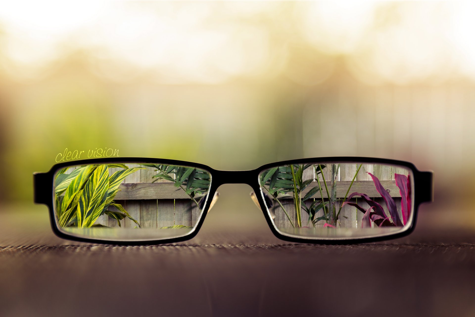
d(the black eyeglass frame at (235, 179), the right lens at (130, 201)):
0.037 m
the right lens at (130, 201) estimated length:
0.053 m
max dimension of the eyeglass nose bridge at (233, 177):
0.016 m
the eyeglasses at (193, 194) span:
0.138 m
